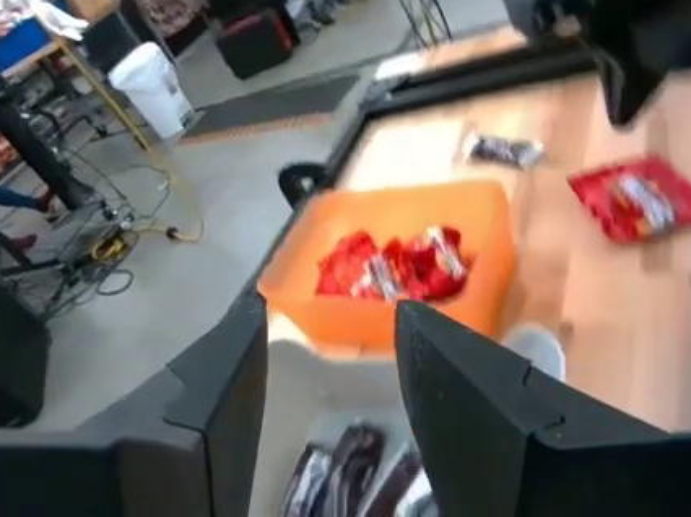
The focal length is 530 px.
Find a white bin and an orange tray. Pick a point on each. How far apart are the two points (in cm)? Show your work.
White bin: pixel (143, 77), depth ≈ 390.4 cm
Orange tray: pixel (342, 322), depth ≈ 39.9 cm
Difference in the image plane ≈ 161.8 cm
Depth difference = 390.4 - 39.9 = 350.5 cm
Straight-line distance = √(difference in the image plane² + depth difference²) = √(161.8² + 350.5²) = 386.0 cm
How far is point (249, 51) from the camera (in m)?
4.278
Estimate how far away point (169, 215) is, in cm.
312.1
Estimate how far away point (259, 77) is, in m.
4.354
